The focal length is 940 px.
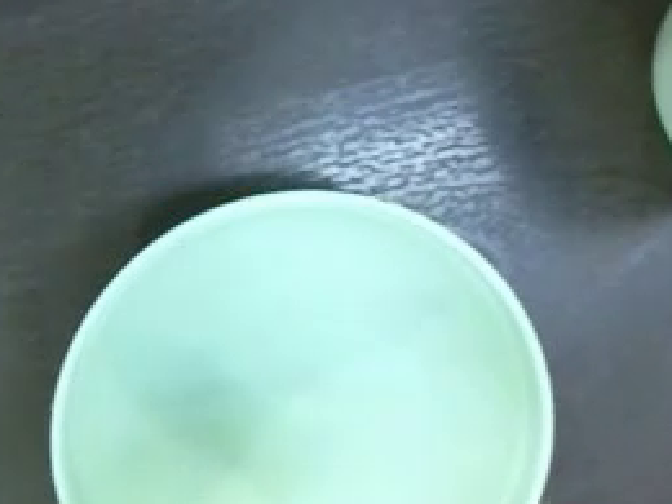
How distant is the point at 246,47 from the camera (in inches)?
9.95

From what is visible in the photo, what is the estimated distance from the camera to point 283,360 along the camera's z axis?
24.2 cm

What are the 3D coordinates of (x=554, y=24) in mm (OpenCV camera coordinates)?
(68, -68, 276)

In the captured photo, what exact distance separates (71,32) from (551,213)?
15.2 centimetres

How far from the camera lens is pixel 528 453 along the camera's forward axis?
9.16 inches

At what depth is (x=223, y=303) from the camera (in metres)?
0.237

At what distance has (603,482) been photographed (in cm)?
30.5

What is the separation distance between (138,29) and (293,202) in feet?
0.212

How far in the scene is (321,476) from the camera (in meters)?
0.245

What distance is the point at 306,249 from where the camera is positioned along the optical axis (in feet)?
0.778

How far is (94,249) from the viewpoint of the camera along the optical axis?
0.816 feet

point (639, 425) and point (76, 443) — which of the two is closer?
point (76, 443)

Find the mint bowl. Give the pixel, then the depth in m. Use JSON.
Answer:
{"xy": [301, 425], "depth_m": 0.245}

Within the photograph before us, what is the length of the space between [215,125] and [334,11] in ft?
0.153

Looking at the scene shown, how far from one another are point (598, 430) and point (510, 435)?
79 millimetres

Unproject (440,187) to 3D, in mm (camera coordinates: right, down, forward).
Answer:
(31, -19, 272)
